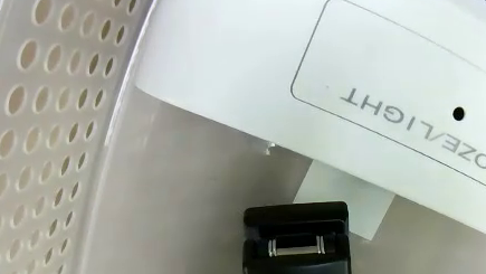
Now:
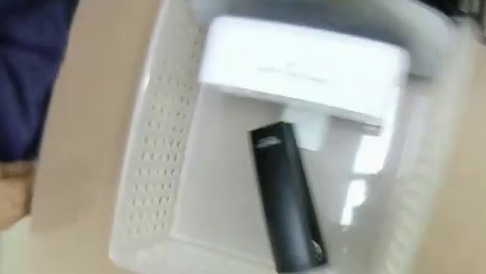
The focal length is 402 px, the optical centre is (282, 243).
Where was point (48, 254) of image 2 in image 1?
out of view
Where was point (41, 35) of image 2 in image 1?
out of view
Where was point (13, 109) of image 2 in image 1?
out of view
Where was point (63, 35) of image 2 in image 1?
out of view
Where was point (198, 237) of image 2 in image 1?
out of view
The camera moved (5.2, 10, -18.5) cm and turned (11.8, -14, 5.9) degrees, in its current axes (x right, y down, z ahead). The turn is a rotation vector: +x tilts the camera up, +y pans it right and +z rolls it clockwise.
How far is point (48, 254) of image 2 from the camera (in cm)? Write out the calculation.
Match in image 1: out of view, so can't triangulate
Depth ≈ 40.3 cm
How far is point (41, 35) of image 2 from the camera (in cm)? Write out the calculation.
Match in image 1: out of view, so can't triangulate
Depth ≈ 33.2 cm
